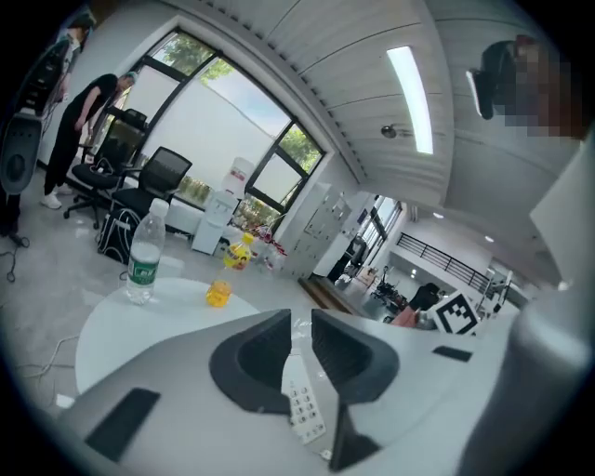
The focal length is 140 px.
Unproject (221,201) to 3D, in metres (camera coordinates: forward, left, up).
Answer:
(1.631, 0.986, 0.504)

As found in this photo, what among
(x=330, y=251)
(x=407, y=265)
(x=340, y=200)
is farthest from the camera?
(x=407, y=265)

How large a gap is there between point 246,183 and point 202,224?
3.527 feet

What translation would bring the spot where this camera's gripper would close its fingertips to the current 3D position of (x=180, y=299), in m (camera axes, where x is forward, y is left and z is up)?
(0.195, 0.335, -0.111)

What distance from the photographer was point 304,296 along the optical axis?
2.41 meters

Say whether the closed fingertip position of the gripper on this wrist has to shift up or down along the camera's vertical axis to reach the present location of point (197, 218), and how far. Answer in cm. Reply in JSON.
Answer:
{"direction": "up", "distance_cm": 36.7}

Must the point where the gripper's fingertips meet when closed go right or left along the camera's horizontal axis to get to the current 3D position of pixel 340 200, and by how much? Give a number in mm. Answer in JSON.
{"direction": "right", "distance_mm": 821}

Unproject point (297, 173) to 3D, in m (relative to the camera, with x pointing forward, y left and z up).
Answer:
(2.741, 0.018, 1.396)

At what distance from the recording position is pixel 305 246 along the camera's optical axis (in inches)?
103.51

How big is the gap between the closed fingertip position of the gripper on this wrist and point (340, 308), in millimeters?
2954

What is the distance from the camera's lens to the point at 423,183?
2120 millimetres

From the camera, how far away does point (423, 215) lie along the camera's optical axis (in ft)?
20.88

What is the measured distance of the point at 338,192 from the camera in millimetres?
2542

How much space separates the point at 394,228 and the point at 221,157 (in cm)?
826.4

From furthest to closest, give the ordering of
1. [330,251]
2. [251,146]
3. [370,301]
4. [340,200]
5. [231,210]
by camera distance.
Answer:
1. [370,301]
2. [330,251]
3. [340,200]
4. [251,146]
5. [231,210]

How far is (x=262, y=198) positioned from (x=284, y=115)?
64.79 inches

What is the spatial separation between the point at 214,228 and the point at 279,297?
1326 mm

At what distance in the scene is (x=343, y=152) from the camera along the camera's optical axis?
8.535 ft

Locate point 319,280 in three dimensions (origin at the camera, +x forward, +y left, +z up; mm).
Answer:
(3124, -469, -911)

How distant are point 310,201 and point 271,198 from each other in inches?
30.09

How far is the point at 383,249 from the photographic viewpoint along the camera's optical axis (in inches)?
262.71

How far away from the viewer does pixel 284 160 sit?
8.069 ft

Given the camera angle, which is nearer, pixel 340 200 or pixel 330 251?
pixel 340 200

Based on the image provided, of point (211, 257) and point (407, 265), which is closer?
point (211, 257)

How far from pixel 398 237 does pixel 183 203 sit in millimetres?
9544

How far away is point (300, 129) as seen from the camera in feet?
7.63

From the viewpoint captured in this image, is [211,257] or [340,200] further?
[340,200]
